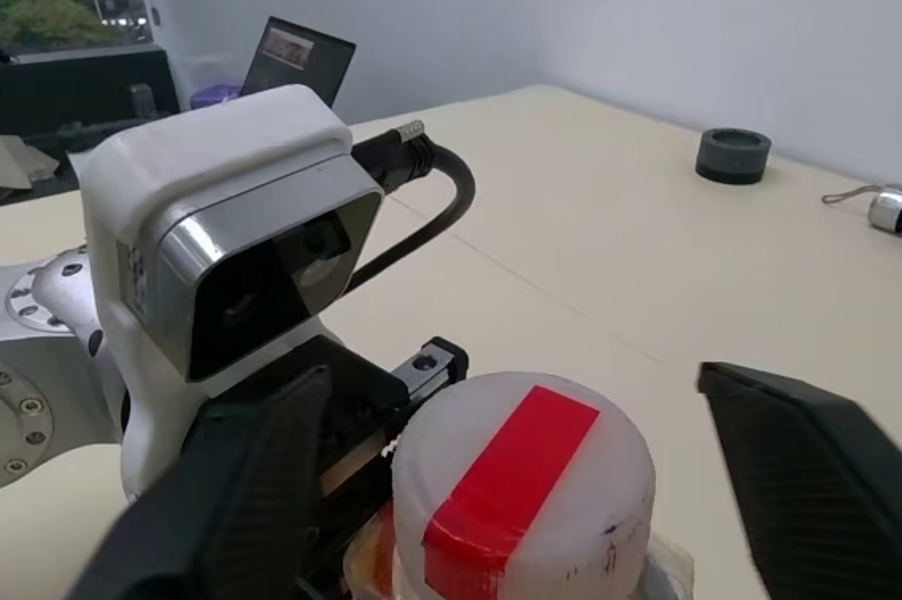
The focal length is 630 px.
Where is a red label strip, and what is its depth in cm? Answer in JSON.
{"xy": [475, 530], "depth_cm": 9.1}
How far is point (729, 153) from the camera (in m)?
0.594
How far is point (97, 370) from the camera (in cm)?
18.4
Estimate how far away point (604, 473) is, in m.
0.099
